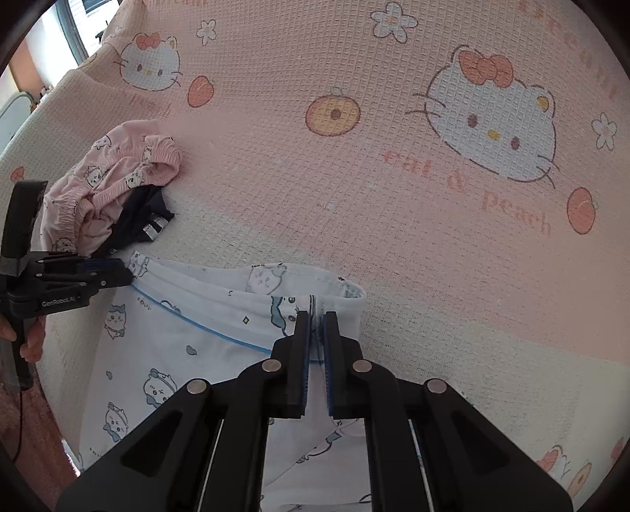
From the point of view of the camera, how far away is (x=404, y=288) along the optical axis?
0.622 ft

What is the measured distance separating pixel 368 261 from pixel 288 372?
0.145 metres

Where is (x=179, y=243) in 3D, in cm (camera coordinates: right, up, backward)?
(-14.1, 1.7, -22.6)

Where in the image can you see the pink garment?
[118,173]

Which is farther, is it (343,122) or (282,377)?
(343,122)

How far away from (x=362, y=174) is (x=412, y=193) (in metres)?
0.056

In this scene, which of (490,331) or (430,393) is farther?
(490,331)

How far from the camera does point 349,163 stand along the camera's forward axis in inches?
9.75

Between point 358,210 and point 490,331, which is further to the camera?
point 358,210

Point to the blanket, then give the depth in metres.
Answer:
(394, 197), 0.226 metres

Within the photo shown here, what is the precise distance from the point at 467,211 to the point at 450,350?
5.51 inches

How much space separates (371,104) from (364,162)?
8.9 cm

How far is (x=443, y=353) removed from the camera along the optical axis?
162mm

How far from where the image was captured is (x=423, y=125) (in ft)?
0.786

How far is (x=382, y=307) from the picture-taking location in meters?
0.185

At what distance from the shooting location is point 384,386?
0.062 metres

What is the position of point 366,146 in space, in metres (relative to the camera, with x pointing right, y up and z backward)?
(0.060, 0.129, -0.251)

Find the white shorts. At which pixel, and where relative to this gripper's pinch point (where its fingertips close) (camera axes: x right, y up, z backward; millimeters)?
[189,307], offset (-89, 3, -23)

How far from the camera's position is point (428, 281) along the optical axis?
0.189m

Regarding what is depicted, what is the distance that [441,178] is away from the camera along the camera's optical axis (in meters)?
0.227
